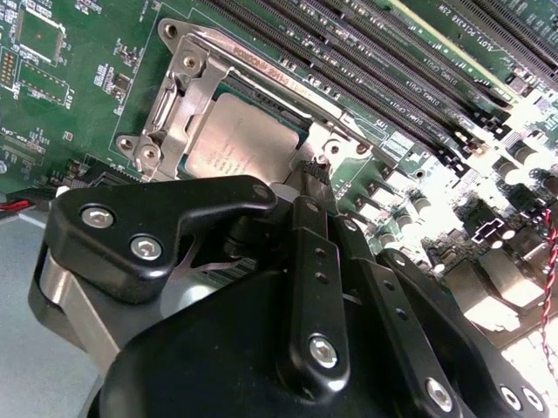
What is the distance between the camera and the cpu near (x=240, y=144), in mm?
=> 151 millimeters or so.
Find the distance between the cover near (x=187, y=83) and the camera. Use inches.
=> The camera is 5.6 inches from the cover near (x=187, y=83).
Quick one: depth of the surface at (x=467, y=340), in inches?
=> Roughly 3.6 inches from the viewpoint.
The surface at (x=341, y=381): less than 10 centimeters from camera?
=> yep
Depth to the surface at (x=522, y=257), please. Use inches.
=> It's 6.7 inches away.
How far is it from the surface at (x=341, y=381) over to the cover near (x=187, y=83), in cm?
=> Around 12.5 centimeters.
